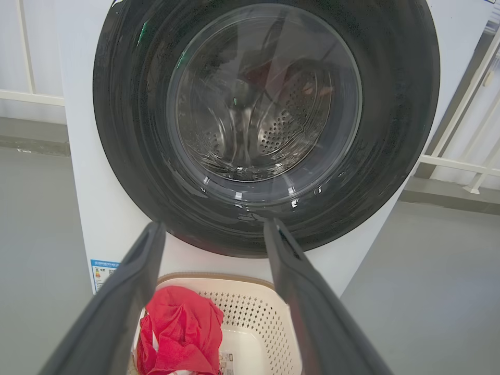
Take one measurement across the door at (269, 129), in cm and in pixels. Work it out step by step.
Actual span ≈ 44.9 cm
Edges: (98, 129), (429, 129)
Span in pixels = 429 - 98 = 331 px
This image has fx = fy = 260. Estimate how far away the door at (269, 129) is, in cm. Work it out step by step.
Depth = focal length · actual span / span in pixels = 260 · 44.9 / 331 = 35.3 cm
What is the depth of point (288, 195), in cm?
45.7
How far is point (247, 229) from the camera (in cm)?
43.7
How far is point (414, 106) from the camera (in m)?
0.33
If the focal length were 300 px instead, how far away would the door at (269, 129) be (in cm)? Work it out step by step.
Depth = focal length · actual span / span in pixels = 300 · 44.9 / 331 = 40.7 cm
